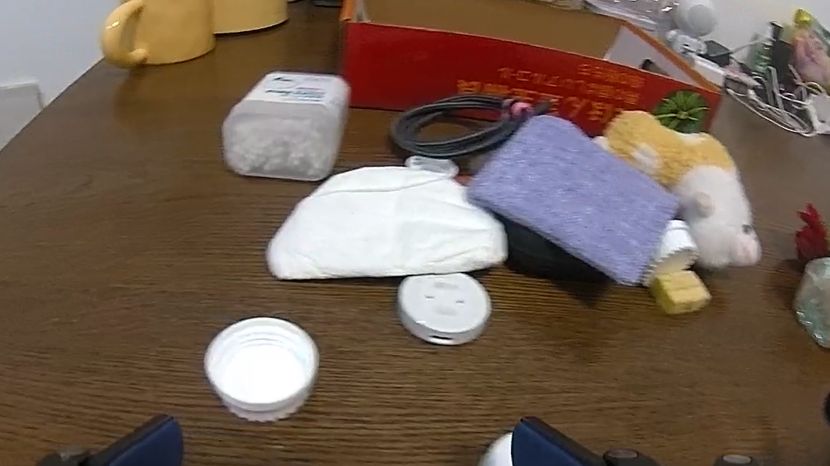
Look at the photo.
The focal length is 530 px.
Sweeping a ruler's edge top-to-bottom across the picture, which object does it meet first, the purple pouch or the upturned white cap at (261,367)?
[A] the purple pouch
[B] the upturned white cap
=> [A] the purple pouch
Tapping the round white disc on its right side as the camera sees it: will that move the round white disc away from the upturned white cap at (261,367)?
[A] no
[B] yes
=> [A] no
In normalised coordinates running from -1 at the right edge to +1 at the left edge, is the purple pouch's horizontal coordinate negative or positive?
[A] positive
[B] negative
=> [B] negative
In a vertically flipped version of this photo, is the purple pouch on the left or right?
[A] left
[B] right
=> [B] right
